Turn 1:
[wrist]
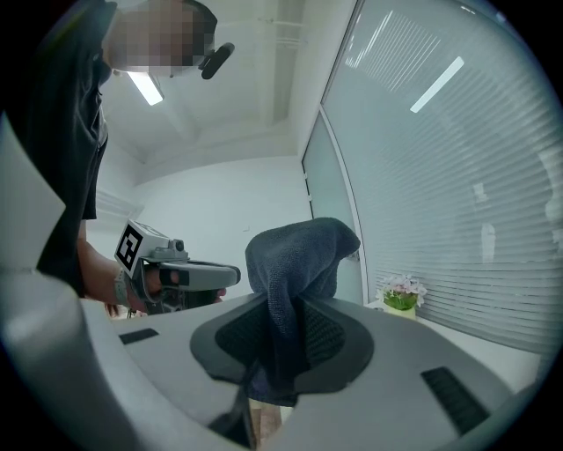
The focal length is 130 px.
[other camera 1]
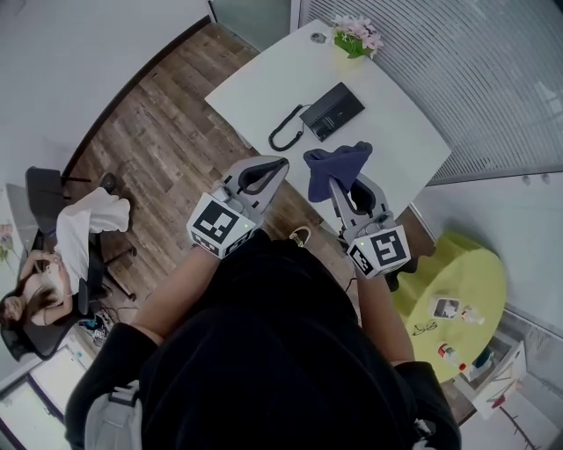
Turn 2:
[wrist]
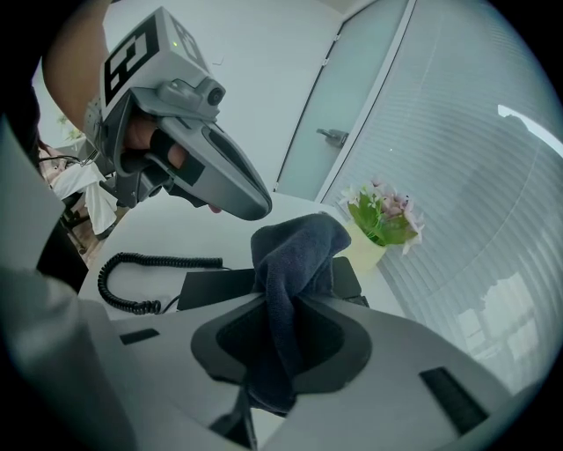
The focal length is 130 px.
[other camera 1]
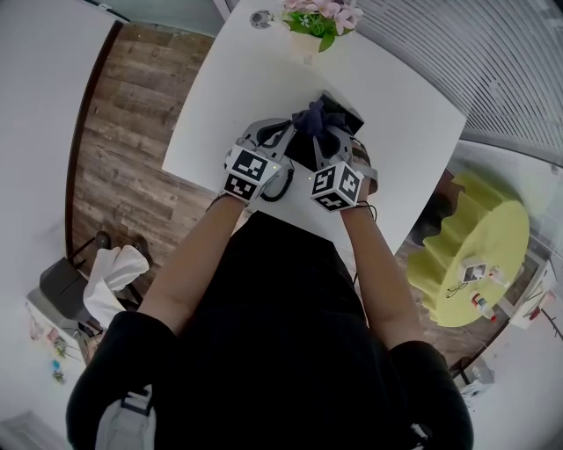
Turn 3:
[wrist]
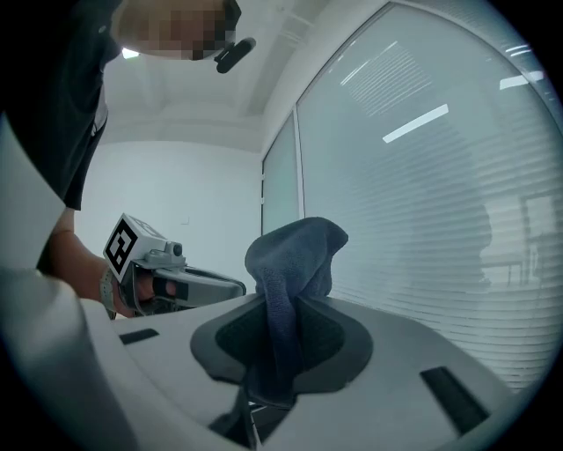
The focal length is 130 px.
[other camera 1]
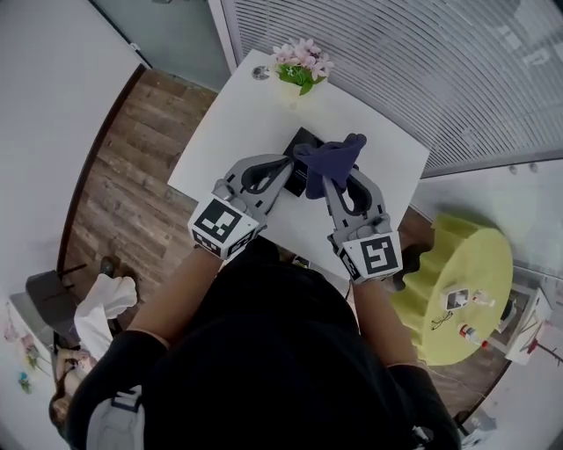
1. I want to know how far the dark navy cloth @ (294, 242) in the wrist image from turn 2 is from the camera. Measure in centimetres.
10.6
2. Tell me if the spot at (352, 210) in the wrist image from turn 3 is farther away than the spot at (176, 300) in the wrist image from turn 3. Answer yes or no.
yes
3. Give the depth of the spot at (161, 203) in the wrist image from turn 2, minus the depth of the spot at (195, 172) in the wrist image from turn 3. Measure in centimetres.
-116.2
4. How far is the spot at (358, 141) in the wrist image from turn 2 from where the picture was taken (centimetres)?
44.4
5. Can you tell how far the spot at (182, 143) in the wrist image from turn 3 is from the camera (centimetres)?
133.5
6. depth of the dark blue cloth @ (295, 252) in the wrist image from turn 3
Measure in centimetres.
10.2
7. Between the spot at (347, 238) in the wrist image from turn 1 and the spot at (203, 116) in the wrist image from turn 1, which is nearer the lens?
spot at (347, 238) in the wrist image from turn 1
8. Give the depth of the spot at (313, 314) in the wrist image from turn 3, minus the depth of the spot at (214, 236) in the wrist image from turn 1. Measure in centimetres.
-159.5
